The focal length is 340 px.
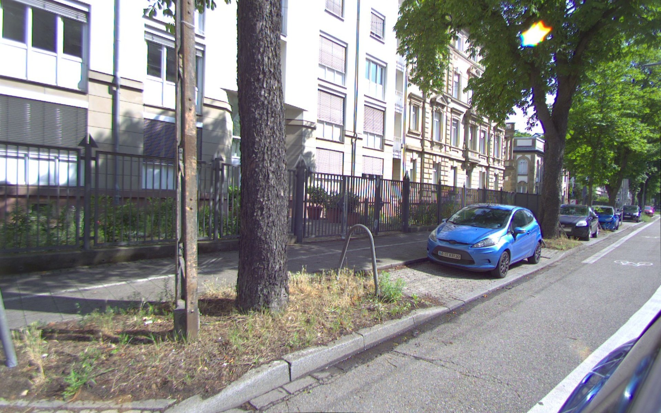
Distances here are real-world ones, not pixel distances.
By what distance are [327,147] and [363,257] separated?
1123 cm

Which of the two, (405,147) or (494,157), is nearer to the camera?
(405,147)

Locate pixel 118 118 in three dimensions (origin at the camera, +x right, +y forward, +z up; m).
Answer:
(-6.96, 11.46, 2.71)

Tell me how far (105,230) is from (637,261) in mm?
12909

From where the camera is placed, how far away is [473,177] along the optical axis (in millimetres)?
31239

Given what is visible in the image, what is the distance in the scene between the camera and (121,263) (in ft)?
20.6

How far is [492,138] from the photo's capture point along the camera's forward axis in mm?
33652

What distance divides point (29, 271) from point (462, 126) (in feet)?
98.3

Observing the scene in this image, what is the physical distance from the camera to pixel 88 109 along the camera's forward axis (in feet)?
35.9

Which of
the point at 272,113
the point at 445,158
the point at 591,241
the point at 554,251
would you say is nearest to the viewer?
the point at 272,113

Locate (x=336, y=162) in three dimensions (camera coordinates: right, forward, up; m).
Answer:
(0.59, 18.90, 2.14)

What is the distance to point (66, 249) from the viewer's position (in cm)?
606

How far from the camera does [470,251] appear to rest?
693 centimetres

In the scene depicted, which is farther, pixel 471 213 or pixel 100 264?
pixel 471 213

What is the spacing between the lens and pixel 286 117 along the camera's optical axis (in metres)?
4.02

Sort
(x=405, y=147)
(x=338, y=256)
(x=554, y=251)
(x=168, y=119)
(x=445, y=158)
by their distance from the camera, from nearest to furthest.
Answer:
(x=338, y=256), (x=554, y=251), (x=168, y=119), (x=405, y=147), (x=445, y=158)

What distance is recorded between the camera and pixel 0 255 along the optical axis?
17.6ft

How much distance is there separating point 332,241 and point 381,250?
1645 mm

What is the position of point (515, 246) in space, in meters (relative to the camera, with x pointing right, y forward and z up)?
(4.19, 7.57, -0.95)

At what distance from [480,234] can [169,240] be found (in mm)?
7396

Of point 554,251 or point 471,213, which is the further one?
point 554,251

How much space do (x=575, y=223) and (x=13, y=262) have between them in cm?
1774

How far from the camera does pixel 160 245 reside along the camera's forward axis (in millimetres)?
6901
